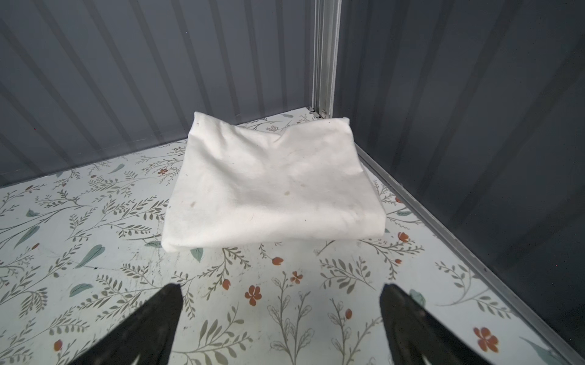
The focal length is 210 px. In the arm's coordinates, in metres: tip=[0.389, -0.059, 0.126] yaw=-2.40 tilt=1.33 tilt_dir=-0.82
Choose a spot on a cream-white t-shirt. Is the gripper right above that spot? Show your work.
Cream-white t-shirt: at (272, 186)
Where the gripper would land: (289, 354)
Gap right in the picture ≈ -0.015 m
Gap up in the picture ≈ 0.154 m
Picture right, in the arm's axes = (cos(yaw), sin(yaw)) = (cos(-2.40), sin(-2.40)) = (-0.737, -0.675)
Picture up, in the arm's axes = (-sin(yaw), cos(yaw)) = (0.675, -0.737)
Move = gap right × picture right + gap up × picture up = -0.015 × (-0.737, -0.675) + 0.154 × (0.675, -0.737) = (0.115, -0.103) m
Goal = tip + move = (0.389, -0.059) + (0.115, -0.103) = (0.504, -0.162) m
Length of the move = √(0.115² + (-0.103)²) = 0.154 m
Lined up (within 0.02 m)? 0.154 ≥ 0.02, so no
